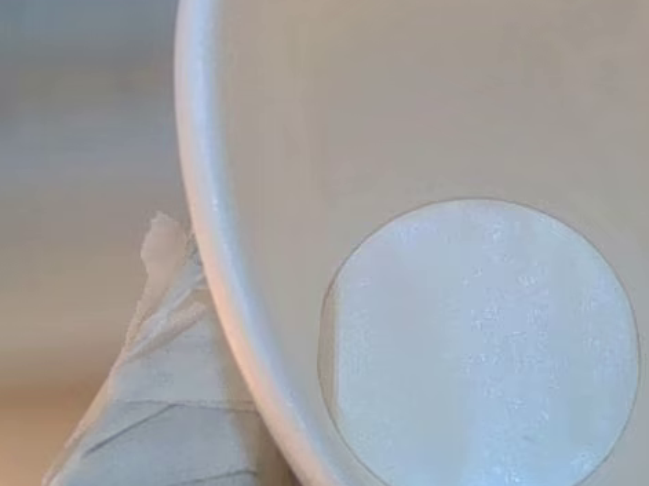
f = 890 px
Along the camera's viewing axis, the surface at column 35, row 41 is 23.5 centimetres out.
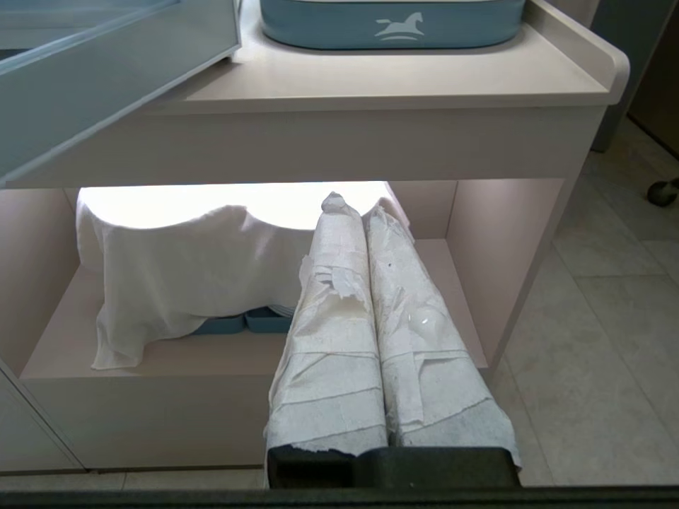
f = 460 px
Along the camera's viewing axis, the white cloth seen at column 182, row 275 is 75.9 centimetres out.
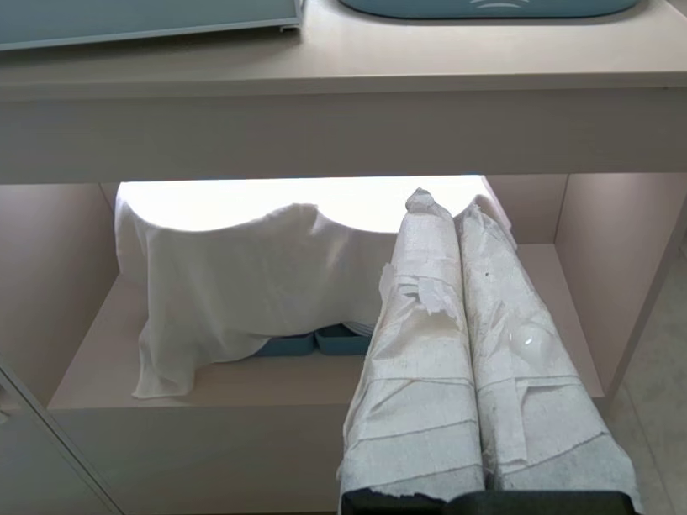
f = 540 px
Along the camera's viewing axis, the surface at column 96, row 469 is 97.9 centimetres out.
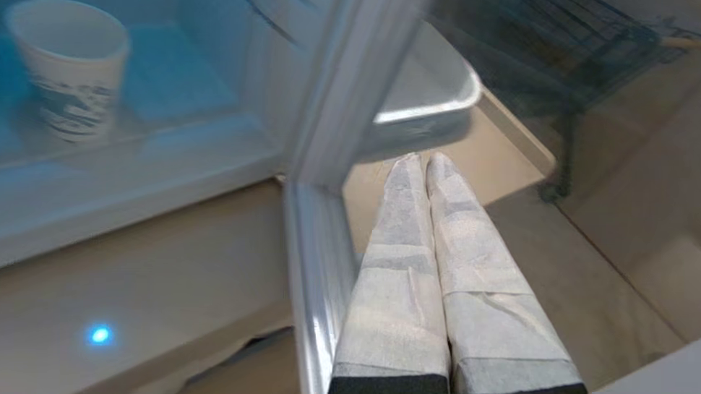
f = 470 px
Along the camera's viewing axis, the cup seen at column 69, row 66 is 38.0 centimetres out.
